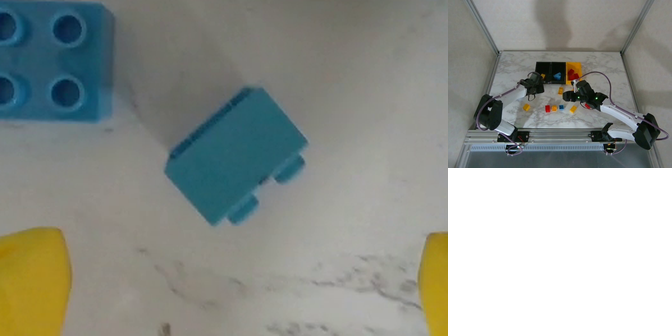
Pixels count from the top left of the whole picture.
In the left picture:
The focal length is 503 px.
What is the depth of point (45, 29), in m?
0.128
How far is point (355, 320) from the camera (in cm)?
15.9
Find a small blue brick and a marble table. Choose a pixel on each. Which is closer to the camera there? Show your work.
Small blue brick: pixel (236, 156), depth ≈ 12.2 cm
Marble table: pixel (447, 129), depth ≈ 16.0 cm
Comparison: 12.2 < 16.0
Answer: small blue brick
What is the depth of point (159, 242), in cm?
15.3
